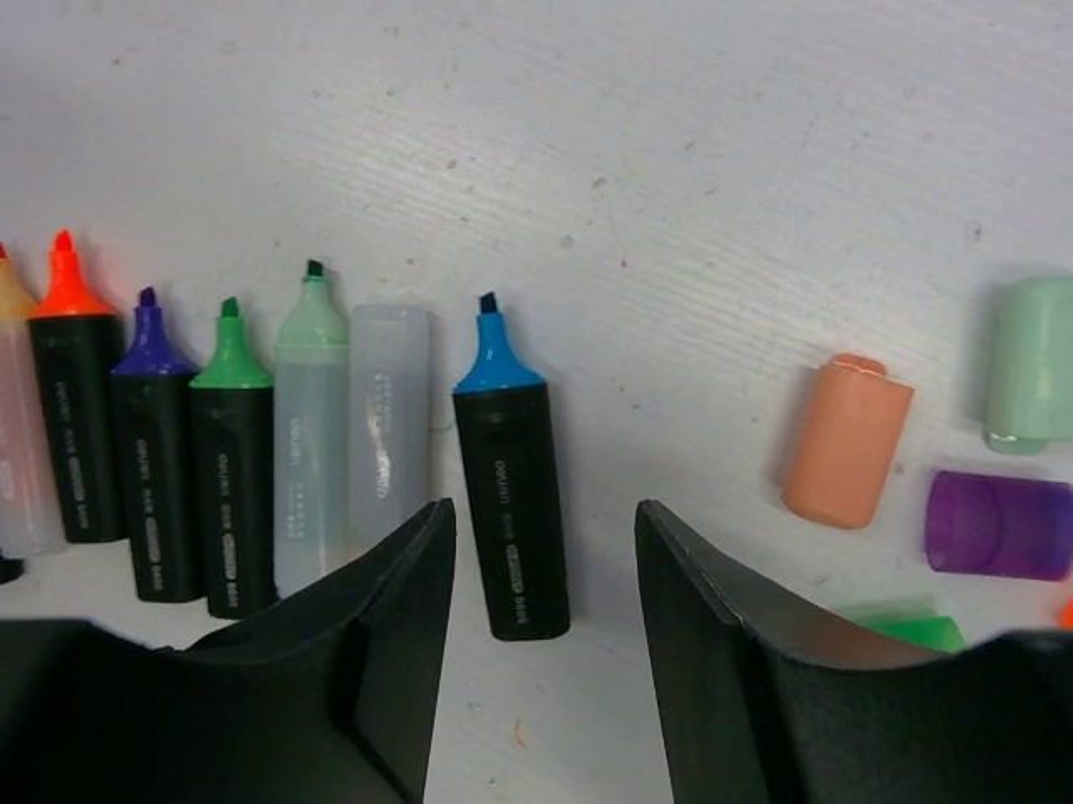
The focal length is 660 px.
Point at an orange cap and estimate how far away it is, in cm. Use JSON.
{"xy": [859, 409], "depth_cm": 16.4}
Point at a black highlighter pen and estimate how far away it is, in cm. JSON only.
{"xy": [500, 401], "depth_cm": 18.1}
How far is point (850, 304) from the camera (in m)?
0.18
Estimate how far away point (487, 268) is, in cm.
19.5
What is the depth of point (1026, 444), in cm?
17.0
